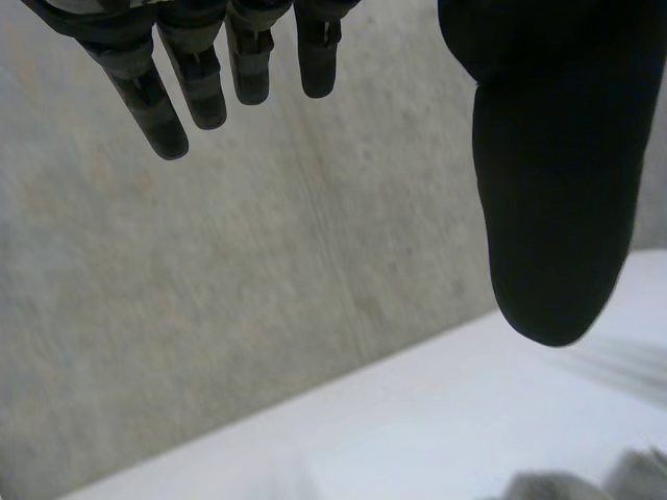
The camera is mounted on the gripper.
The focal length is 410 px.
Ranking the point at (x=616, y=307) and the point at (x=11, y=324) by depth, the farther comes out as the point at (x=616, y=307).
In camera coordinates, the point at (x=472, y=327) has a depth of 75 centimeters.
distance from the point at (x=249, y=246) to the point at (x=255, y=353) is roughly 18 centimeters
